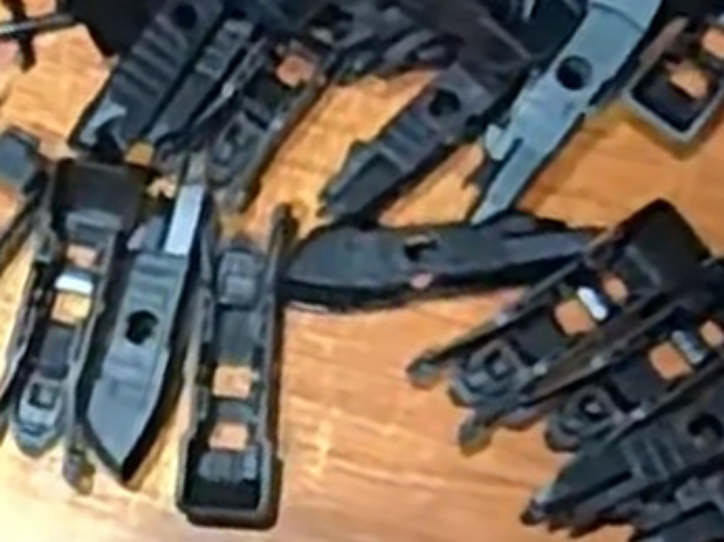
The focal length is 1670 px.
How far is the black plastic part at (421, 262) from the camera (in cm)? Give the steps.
Edges: (285, 266), (590, 245)
True span: about 6.5 cm
Span in the image = sqrt((590 - 285)^2 + (266 - 245)^2) = 306 px
Depth = focal length * true span / span in the image = 1670 * 6.5 / 306 = 35.5 cm
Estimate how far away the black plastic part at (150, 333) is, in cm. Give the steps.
Edges: (184, 182), (104, 472)
True span: about 6.2 cm
Span in the image = sqrt((184 - 104)^2 + (472 - 182)^2) = 301 px
Depth = focal length * true span / span in the image = 1670 * 6.2 / 301 = 34.4 cm
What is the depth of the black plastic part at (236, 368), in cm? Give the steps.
Edges: (278, 209), (259, 531)
True span: about 6.8 cm
Span in the image = sqrt((278 - 259)^2 + (531 - 209)^2) = 323 px
Depth = focal length * true span / span in the image = 1670 * 6.8 / 323 = 35.2 cm
